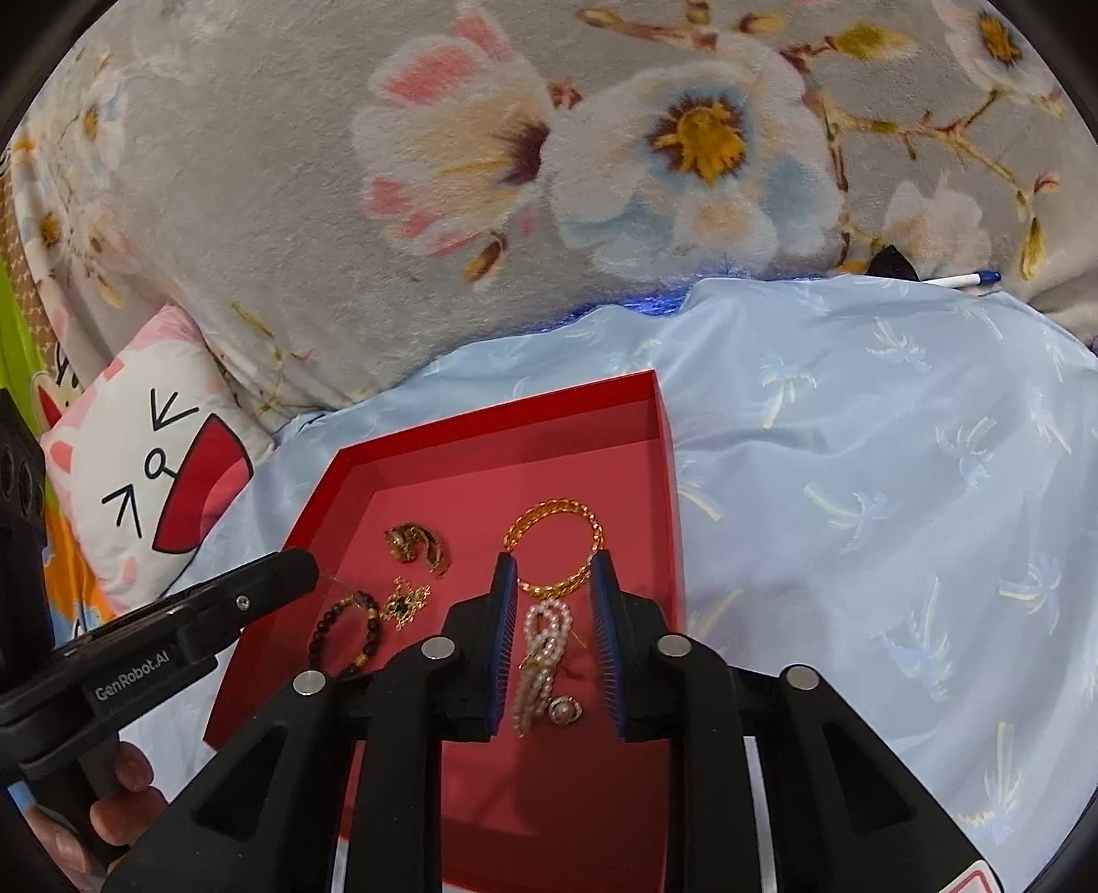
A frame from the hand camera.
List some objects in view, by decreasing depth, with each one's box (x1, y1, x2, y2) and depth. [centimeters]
gold bangle: [504, 499, 605, 599], 23.8 cm
black bead bracelet: [308, 591, 381, 680], 21.3 cm
pearl necklace: [512, 597, 582, 736], 18.7 cm
red box: [206, 372, 684, 893], 12.6 cm

